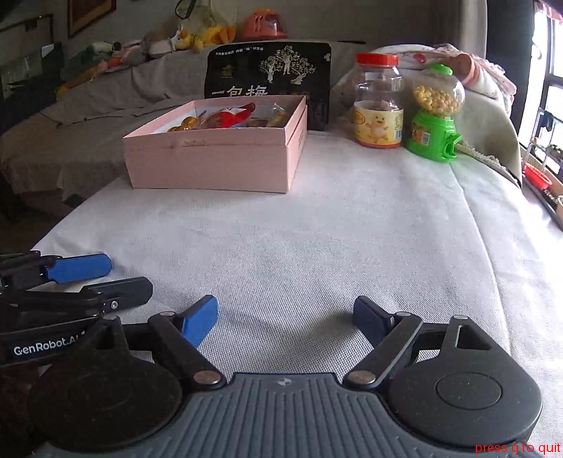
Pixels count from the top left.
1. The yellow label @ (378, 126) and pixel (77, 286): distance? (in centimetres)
41.1 centimetres
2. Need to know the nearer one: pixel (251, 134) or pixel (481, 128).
Pixel (251, 134)
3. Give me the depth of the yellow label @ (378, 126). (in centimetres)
34.5 centimetres
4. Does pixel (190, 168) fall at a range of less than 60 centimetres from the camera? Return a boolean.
True
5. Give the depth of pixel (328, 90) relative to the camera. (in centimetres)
39.1 centimetres
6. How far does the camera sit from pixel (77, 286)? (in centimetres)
16.4 centimetres
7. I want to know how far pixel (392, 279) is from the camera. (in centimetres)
17.4 centimetres
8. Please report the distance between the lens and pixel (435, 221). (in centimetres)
22.1 centimetres
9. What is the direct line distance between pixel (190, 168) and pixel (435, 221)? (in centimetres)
25.4 centimetres
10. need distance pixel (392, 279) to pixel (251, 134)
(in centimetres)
17.3 centimetres
